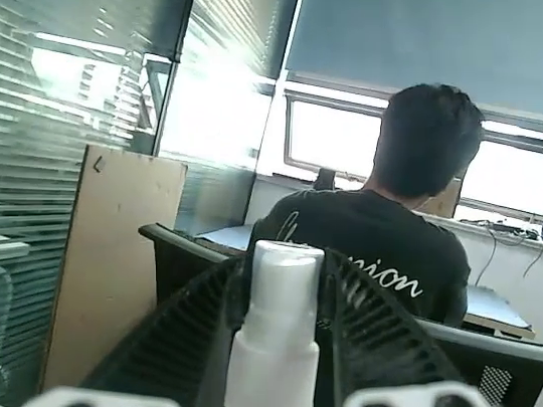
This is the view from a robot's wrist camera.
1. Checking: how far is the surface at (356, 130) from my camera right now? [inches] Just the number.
81.5
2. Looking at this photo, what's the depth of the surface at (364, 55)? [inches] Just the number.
79.2
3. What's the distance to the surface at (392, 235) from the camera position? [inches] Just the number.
27.8
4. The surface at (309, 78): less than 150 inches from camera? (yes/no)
Yes.
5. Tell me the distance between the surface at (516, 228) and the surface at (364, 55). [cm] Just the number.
100.0
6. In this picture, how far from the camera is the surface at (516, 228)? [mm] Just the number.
1894
